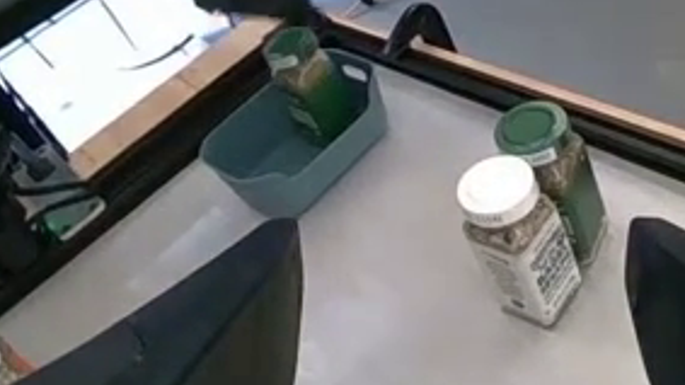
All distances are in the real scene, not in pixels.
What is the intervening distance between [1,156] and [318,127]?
0.885 feet

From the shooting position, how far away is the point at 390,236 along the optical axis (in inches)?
23.76

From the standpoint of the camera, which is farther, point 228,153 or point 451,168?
point 228,153

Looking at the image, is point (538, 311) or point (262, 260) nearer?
point (262, 260)

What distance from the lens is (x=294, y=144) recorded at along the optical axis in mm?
724

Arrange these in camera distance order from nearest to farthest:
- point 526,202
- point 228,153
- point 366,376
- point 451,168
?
point 526,202 → point 366,376 → point 451,168 → point 228,153

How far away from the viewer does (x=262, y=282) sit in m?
0.09

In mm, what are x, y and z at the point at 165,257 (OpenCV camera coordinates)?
(-151, 54, 700)

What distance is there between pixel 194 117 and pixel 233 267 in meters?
0.76

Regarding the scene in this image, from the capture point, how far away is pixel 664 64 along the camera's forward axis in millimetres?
1944

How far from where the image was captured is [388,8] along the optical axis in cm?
273.4

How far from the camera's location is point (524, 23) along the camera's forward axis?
7.626 feet

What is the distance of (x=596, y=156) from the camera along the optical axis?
572 millimetres

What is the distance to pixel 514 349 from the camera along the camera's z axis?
0.49m

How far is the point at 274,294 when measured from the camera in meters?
0.09

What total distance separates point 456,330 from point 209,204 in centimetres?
29.9

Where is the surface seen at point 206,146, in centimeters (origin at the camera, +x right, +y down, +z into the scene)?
(-11.4, -4.1, 67.9)

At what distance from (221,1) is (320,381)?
255 mm

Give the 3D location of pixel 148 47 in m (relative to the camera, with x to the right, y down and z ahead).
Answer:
(-0.753, -0.574, 3.097)

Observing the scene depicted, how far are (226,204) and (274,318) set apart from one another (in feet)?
2.09

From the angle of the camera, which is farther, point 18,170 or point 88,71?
point 88,71

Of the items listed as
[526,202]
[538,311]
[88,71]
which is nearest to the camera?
[526,202]

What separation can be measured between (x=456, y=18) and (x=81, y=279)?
1982mm
